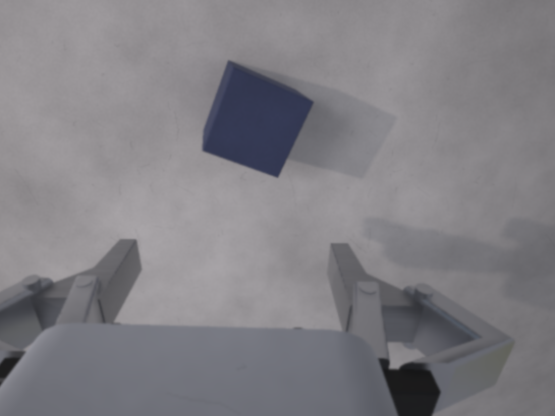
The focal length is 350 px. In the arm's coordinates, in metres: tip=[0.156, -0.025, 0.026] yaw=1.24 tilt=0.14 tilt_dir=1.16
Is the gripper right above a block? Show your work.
Block: pixel (254, 120)
Going straight down, the gripper lands at: (223, 170)
Offset right in the picture ~ 0.013 m
Offset up in the picture ~ 0.037 m
Picture right, in the arm's axes = (cos(yaw), sin(yaw)) = (cos(1.24), sin(1.24)) = (0.325, 0.946)
Picture up, in the arm's axes = (-sin(yaw), cos(yaw)) = (-0.946, 0.325)
Move = offset right * picture right + offset up * picture up = 0.013 * (0.325, 0.946) + 0.037 * (-0.946, 0.325) = (-0.031, 0.024) m
Goal = tip + move = (0.156, -0.025) + (-0.031, 0.024) = (0.125, -0.001) m
Distance to move = sqrt((-0.031)**2 + 0.024**2) = 0.039 m
Lined up (within 0.02 m)? 0.039 >= 0.02, so no
